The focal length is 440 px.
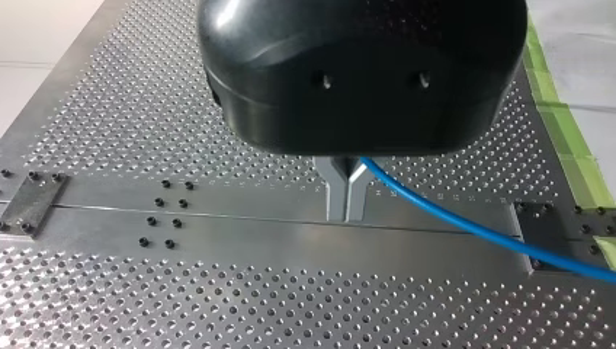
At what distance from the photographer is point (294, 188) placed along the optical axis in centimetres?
57.6

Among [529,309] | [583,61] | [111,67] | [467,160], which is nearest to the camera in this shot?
[529,309]

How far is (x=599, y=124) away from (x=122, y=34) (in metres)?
0.811

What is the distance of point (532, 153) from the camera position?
0.628 m

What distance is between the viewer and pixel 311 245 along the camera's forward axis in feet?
1.704

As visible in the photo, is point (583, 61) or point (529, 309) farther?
point (583, 61)

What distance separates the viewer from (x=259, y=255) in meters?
0.509

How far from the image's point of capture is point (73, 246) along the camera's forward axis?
51.1 centimetres

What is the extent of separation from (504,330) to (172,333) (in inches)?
13.38

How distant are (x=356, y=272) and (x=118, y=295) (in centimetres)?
25.9

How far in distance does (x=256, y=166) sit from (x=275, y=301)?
0.660ft

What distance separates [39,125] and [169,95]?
186 mm

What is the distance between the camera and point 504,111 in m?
0.686

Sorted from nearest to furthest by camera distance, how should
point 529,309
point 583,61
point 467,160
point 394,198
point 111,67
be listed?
point 529,309, point 394,198, point 467,160, point 111,67, point 583,61

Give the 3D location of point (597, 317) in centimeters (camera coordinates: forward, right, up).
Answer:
(46.8, 30.2, -13.7)

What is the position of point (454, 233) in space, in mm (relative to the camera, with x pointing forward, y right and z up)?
(536, 171, -55)

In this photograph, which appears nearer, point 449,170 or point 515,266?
point 515,266

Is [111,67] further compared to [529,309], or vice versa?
[111,67]

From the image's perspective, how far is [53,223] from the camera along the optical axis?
532mm

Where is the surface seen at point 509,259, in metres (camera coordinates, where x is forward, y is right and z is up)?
(0.514, 0.227, -0.083)

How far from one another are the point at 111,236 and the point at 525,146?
567 millimetres

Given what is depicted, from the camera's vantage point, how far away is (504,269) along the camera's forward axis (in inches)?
19.87

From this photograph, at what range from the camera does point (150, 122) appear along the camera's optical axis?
653mm
